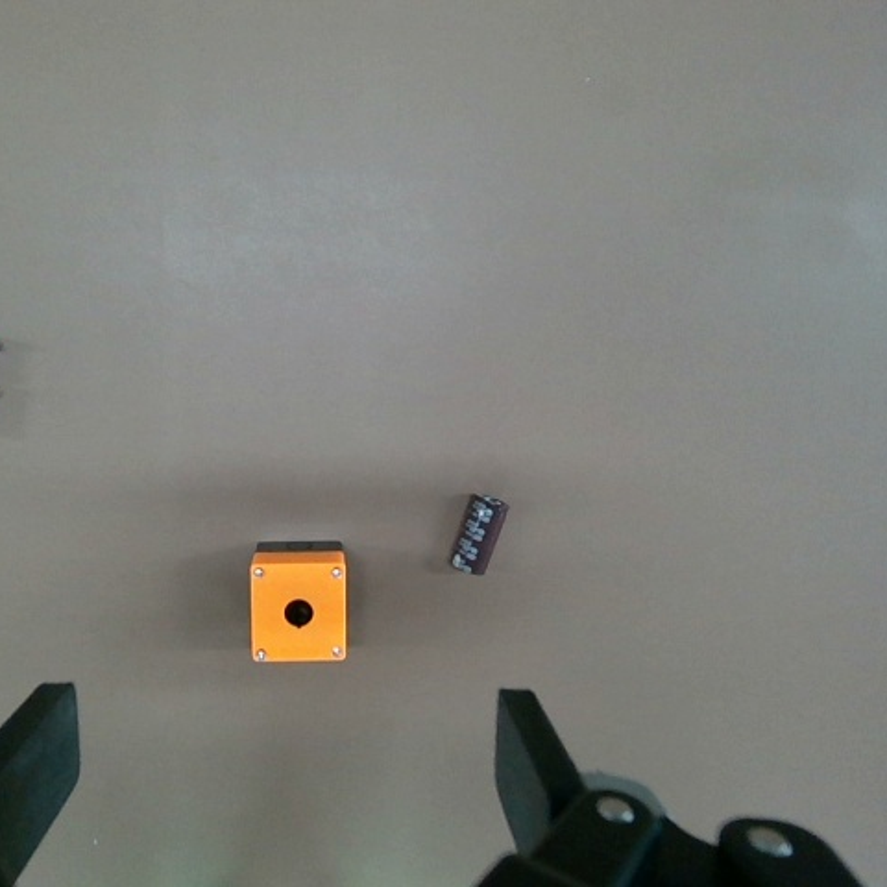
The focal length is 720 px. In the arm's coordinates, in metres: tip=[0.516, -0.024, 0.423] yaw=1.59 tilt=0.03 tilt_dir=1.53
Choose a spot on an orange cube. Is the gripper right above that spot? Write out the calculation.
Orange cube: pixel (300, 599)
Spot straight below the gripper: (307, 458)
Error right in the image: about -0.007 m
Error up in the image: about -0.101 m
Image right, in the arm's axes = (cos(yaw), sin(yaw)) = (cos(1.59), sin(1.59)) = (-0.019, 1.000)
Image up, in the arm's axes = (-sin(yaw), cos(yaw)) = (-1.000, -0.019)
Move = error right * image right + error up * image up = -0.007 * (-0.019, 1.000) + (-0.101) * (-1.000, -0.019) = (0.101, -0.005) m
Target = tip + move = (0.516, -0.024) + (0.101, -0.005) = (0.617, -0.029) m
Length of the move = sqrt(0.101^2 + (-0.005)^2) = 0.101 m
Lined up (within 0.02 m)? 0.101 >= 0.02, so no
